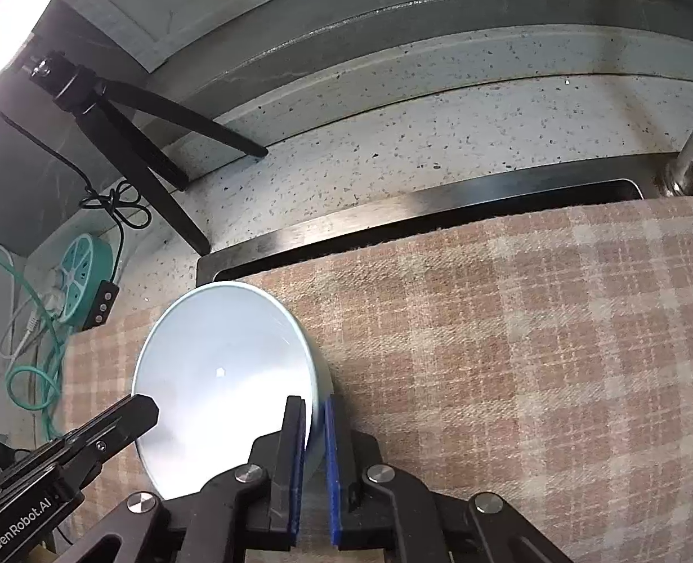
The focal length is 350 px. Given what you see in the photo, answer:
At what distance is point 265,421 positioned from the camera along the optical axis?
153 mm

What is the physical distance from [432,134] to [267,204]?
0.473 feet

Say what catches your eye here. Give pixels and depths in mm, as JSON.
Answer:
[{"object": "cloth", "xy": [537, 374], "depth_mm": 143}]

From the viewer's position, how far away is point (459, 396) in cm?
15.2

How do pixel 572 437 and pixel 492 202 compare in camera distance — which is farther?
pixel 492 202

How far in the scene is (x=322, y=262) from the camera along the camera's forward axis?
0.658 ft

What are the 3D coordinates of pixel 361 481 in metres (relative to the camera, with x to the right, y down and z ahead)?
(0.004, 0.048, 0.074)

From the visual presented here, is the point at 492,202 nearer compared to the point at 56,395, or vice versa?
the point at 492,202

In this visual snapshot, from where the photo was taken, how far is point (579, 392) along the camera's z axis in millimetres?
133

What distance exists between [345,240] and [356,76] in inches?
5.19

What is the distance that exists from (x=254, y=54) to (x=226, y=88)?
0.04 metres

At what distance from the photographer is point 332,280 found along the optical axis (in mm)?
194

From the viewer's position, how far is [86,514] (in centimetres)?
20.6

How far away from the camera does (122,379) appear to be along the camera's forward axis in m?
0.24

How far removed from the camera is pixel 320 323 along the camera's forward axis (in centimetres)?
19.0

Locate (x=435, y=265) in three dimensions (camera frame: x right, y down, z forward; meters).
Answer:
(0.046, -0.009, 0.177)

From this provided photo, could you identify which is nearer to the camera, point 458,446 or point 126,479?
point 458,446

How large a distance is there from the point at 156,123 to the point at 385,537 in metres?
0.33
